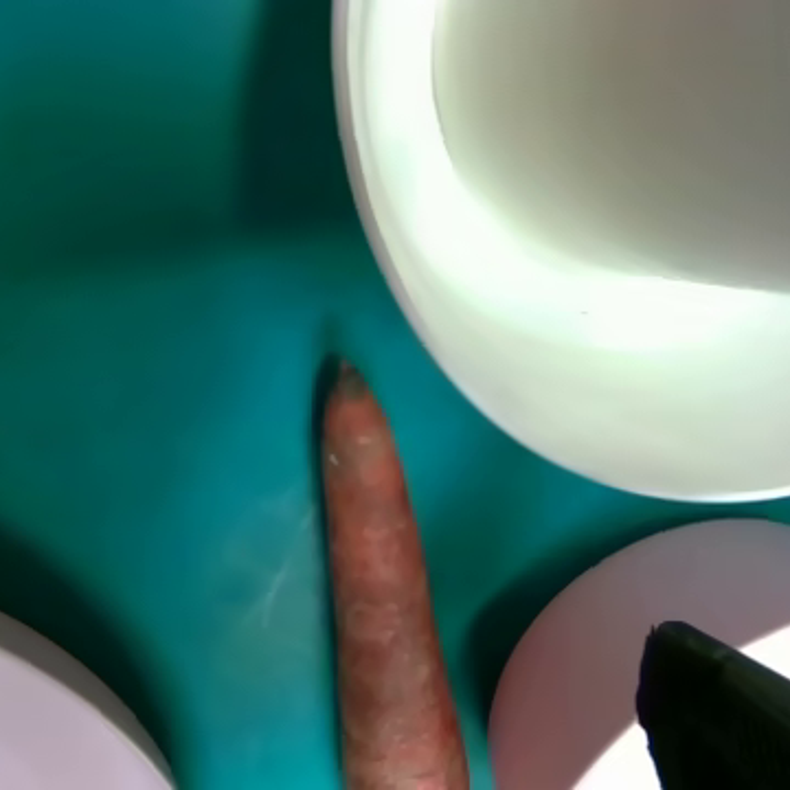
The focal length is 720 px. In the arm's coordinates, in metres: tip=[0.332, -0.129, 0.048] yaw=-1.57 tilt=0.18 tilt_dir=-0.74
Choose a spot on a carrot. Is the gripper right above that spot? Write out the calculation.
Carrot: at (402, 738)
Spot straight below the gripper: (278, 481)
Error right in the image ≈ 0.024 m
Error up in the image ≈ -0.048 m
Image right, in the arm's axes = (cos(yaw), sin(yaw)) = (cos(-1.57), sin(-1.57)) = (0.001, -1.000)
Image up, in the arm's axes = (-sin(yaw), cos(yaw)) = (1.000, 0.001)
Move = error right · image right + error up · image up = 0.024 · (0.001, -1.000) + (-0.048) · (1.000, 0.001) = (-0.048, -0.024) m
Target = tip + move = (0.332, -0.129) + (-0.048, -0.024) = (0.284, -0.153) m
Length of the move = √((-0.048)² + (-0.024)²) = 0.054 m
Lined up (within 0.02 m)? 0.054 ≥ 0.02, so no
